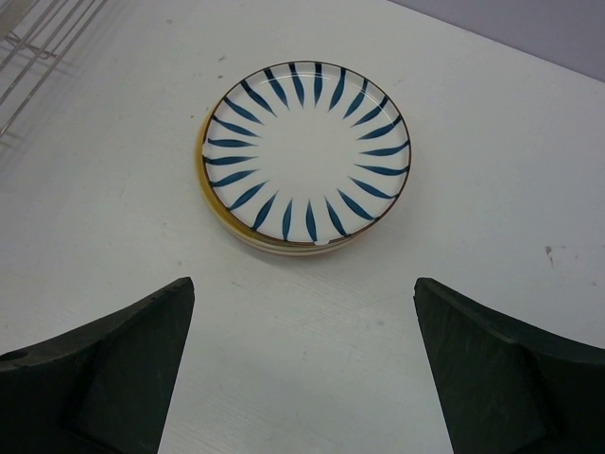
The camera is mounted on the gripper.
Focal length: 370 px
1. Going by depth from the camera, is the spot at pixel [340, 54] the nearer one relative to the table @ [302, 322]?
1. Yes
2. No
2
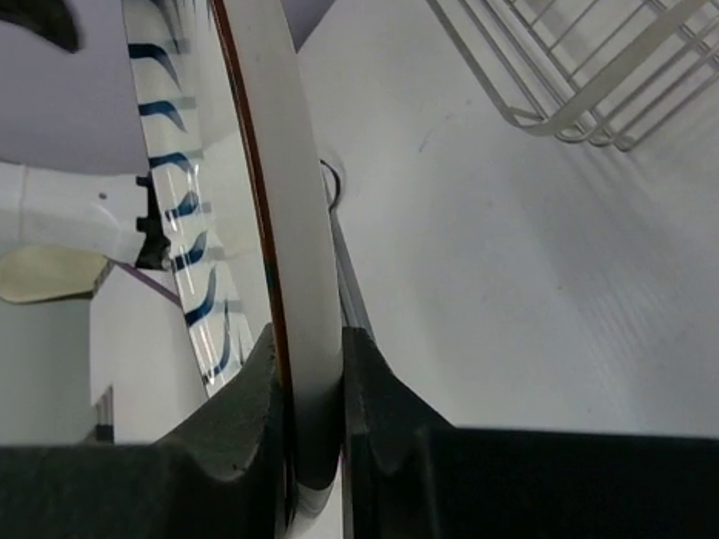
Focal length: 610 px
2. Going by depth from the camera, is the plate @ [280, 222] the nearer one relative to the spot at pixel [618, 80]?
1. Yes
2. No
1
